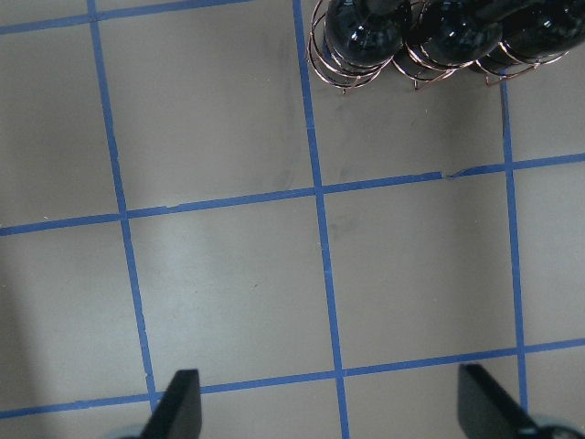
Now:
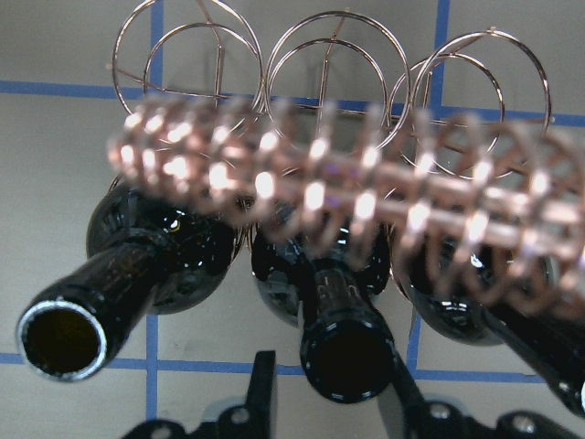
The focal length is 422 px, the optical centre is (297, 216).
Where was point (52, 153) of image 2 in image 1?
[229, 45]
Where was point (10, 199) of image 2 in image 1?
[203, 84]
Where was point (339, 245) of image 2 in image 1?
out of view
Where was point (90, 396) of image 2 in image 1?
[277, 223]
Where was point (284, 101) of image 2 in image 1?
out of view
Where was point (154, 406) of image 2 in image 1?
[324, 222]
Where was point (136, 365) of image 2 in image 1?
[307, 193]
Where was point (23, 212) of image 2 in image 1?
[213, 92]
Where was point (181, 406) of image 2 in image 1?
[344, 219]
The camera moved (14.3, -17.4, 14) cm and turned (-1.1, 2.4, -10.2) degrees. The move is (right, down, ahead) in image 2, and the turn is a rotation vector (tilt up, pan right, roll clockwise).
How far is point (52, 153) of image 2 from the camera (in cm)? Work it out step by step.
In image 1: (229, 45)
Lens distortion: small
Corrected for the turn = (229, 45) rotated by (1.1, -2.4, 10.2) degrees = (243, 23)
Shift in x = 243 - 52 = 191 px
Pixels from centre = 243 - 297 = -54 px
Depth = (focal length * move right - pixels from centre * move ahead) / shift = (422 * 14.3 - (-54) * 14) / 191 = (6034.6 - (-756)) / 191 = 6790.6 / 191 = 35.6 cm
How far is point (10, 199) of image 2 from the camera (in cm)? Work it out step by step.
In image 1: (203, 84)
Lens distortion: small
Corrected for the turn = (203, 84) rotated by (1.1, -2.4, 10.2) degrees = (210, 57)
Shift in x = 210 - 10 = 200 px
Pixels from centre = 210 - 297 = -87 px
Depth = (focal length * move right - pixels from centre * move ahead) / shift = (422 * 14.3 - (-87) * 14) / 200 = (6034.6 - (-1218)) / 200 = 7252.6 / 200 = 36.3 cm
